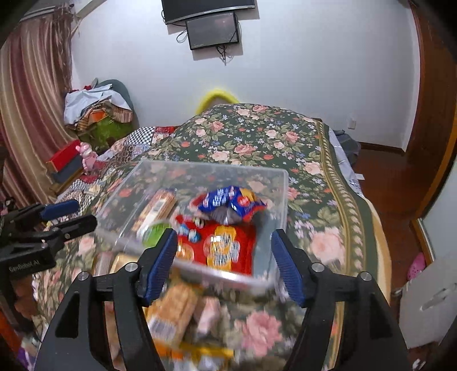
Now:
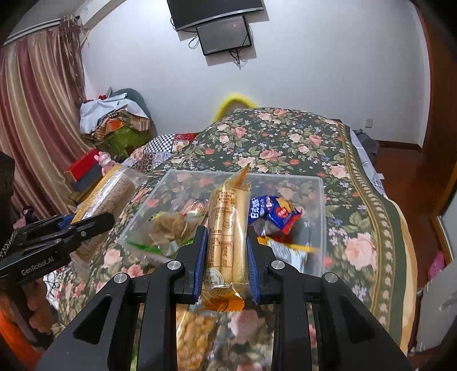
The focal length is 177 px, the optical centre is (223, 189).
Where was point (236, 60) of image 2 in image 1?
[222, 55]
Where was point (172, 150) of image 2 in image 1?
[152, 142]
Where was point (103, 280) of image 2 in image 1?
[78, 267]
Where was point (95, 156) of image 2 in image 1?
[76, 147]
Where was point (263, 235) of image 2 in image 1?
[225, 223]
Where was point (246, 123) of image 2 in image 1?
[224, 117]
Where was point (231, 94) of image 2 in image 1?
[214, 89]
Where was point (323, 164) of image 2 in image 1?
[297, 160]
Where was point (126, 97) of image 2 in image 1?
[111, 88]
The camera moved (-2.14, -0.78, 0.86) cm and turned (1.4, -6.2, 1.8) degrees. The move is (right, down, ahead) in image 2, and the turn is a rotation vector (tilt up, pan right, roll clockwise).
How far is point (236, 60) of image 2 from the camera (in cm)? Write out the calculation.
In image 1: (222, 55)
Lens distortion: too large to triangulate
Depth by eye ≈ 114.6 cm
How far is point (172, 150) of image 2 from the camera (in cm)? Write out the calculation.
In image 1: (152, 142)
Lens distortion: too large to triangulate
Depth by eye ≈ 102.9 cm
